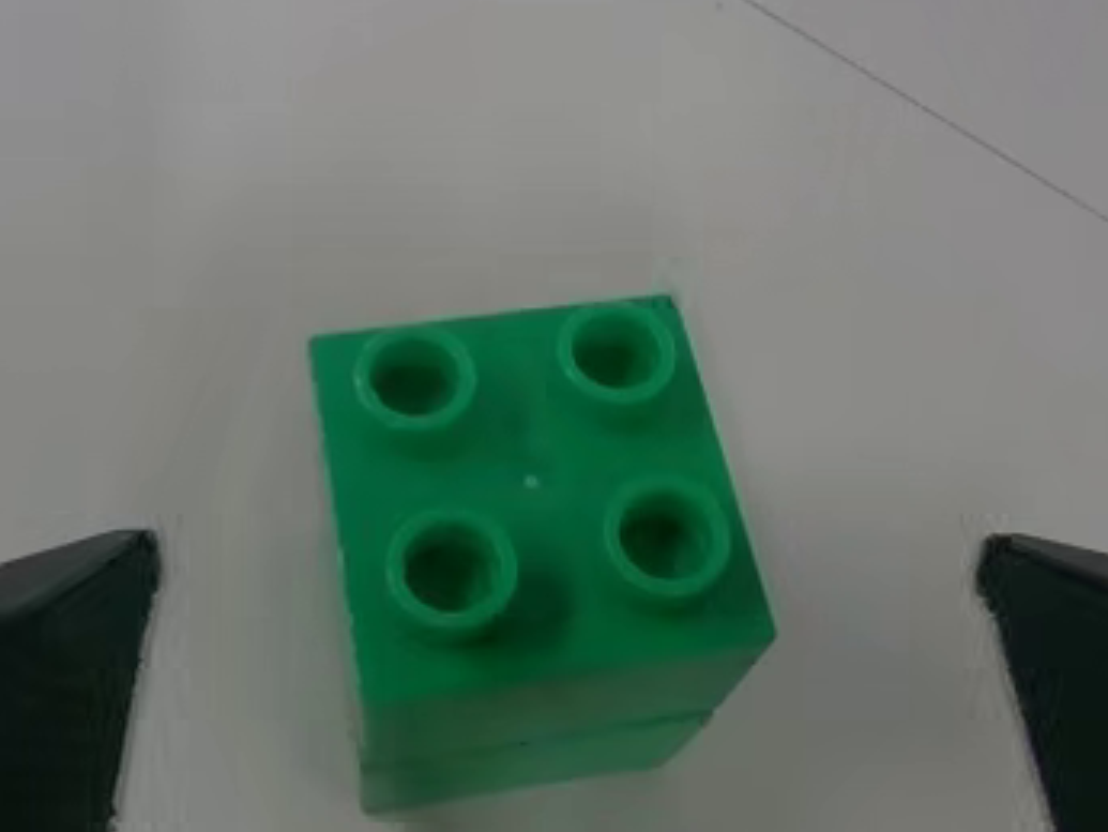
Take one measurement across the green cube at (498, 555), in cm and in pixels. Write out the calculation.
Actual size ≈ 3.2 cm
Endpoints: (341, 574), (743, 527)
Size in pixels = √((743 - 341)² + (574 - 527)²) = 405 px
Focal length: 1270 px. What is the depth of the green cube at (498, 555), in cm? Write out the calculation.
Distance = focal length × actual size / size in pixels = 1270 × 3.2 / 405 = 10.0 cm
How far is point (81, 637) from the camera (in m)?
0.08
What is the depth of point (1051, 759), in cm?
9.0
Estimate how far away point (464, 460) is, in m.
0.10
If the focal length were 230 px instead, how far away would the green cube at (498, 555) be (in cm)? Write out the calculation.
Distance = focal length × actual size / size in pixels = 230 × 3.2 / 405 = 1.8 cm
